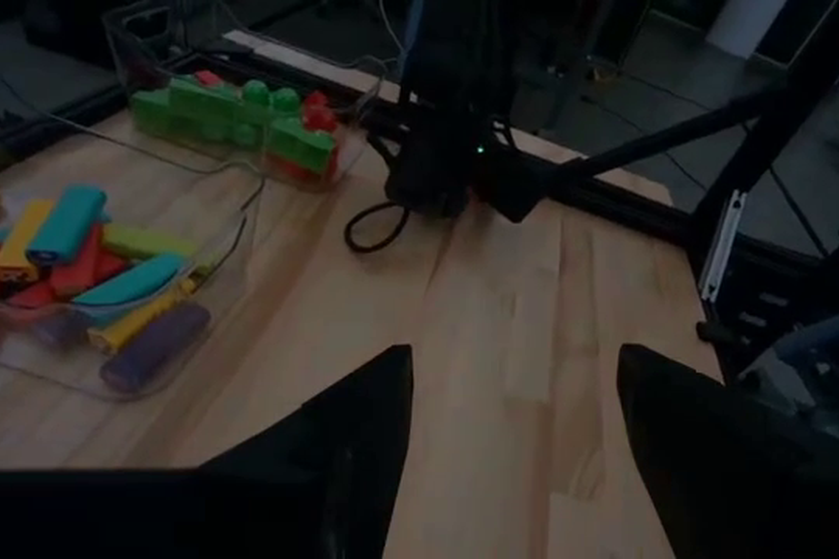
**Question:** Advance the TCP 16 cm along its approach direction: would it remain short of the long yellow block at pixel <111, 336>?
**Answer:** yes

**Question:** L/R offset to the blue block at pixel <53, 249> from the tips?
**Answer:** I'd say 30.5 cm to the left.

**Question:** Forward distance along the tool axis, fingertips to the blue block at pixel <53, 249>?
**Answer:** Something like 23.6 cm.

